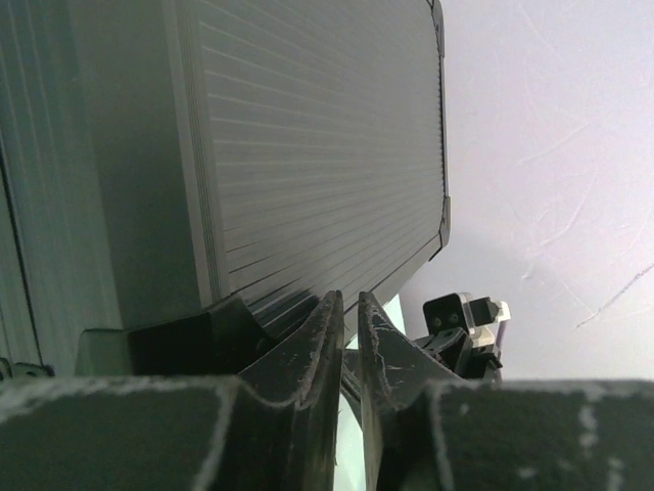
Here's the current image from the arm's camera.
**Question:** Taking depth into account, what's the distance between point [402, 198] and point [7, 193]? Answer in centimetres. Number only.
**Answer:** 19.4

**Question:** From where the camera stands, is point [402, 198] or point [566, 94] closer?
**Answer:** point [402, 198]

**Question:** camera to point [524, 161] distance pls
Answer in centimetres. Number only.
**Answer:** 48.7

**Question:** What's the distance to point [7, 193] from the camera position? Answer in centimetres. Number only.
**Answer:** 8.4

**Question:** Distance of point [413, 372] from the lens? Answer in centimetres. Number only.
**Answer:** 7.8

